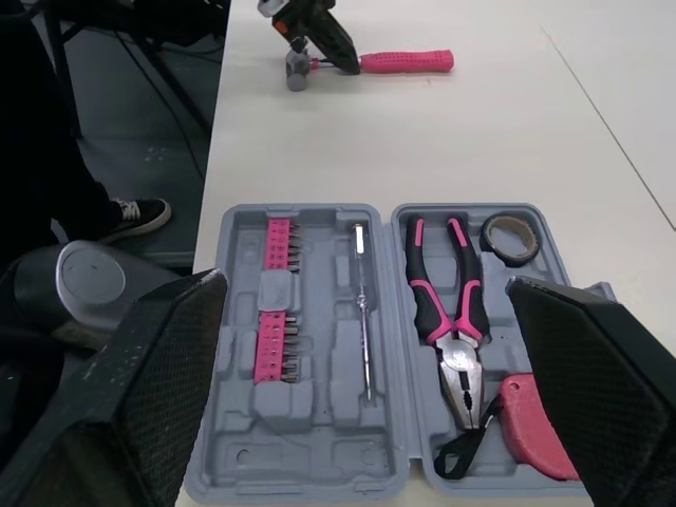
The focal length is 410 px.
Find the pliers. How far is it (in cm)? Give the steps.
Pixel: (456, 338)
Opposite edges: (416, 326), (486, 316)
Size in the image = sqrt((486 - 416)**2 + (326 - 316)**2) = 71 px
Real size ~ 4.7 cm
Depth = focal length * real size / size in the image = 410 * 4.7 / 71 = 27.1 cm
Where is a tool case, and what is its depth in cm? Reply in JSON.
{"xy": [303, 440], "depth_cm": 23.6}
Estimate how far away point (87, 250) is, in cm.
37.2
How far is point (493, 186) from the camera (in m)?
0.356
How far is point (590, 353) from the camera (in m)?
0.069
